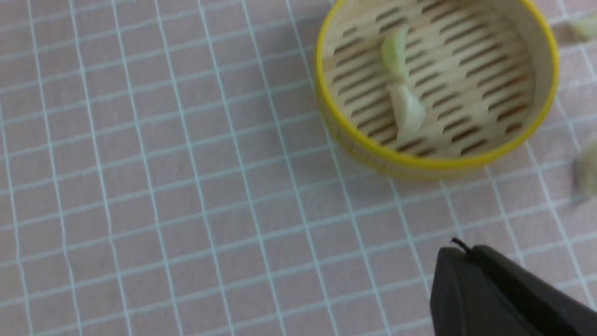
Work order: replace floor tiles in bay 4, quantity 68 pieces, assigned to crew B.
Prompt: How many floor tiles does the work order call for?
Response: 68 pieces

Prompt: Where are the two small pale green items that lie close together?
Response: They are inside the round yellow-rimmed container.

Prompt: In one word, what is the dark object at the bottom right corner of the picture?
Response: Gripper

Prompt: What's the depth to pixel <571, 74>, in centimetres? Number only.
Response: 44.6

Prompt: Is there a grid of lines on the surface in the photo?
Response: Yes, there is.

